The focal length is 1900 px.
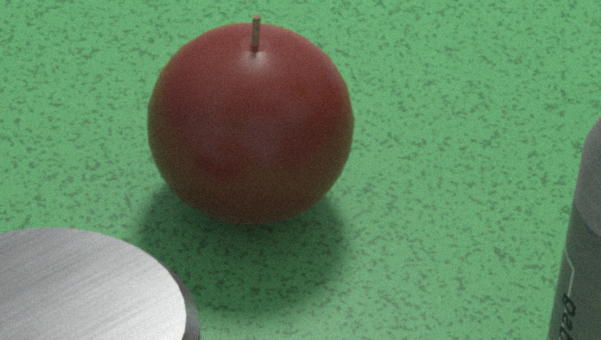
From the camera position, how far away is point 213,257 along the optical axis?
1.989 feet

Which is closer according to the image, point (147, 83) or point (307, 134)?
point (307, 134)

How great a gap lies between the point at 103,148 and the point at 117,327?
0.443 ft

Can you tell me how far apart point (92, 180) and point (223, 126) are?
7.3 cm

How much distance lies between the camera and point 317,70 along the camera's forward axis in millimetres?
594

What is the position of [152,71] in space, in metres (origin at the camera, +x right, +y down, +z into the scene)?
(-0.054, -0.036, 0.688)

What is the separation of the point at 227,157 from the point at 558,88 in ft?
0.539

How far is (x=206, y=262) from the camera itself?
0.604 metres

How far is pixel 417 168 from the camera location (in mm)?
651

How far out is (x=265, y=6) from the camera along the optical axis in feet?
2.387

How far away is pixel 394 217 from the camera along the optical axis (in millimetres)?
628

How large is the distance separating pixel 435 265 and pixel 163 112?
0.100 metres

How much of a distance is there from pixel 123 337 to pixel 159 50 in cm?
19.8

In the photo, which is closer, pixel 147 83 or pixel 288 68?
pixel 288 68

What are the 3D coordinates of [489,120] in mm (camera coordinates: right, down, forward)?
(67, -18, 676)

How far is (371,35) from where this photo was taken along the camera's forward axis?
71.6cm

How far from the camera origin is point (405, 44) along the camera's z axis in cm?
71.2

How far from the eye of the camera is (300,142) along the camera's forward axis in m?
0.584

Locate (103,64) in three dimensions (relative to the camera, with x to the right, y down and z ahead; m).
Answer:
(-0.072, -0.038, 0.689)

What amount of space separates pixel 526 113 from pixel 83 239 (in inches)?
7.71
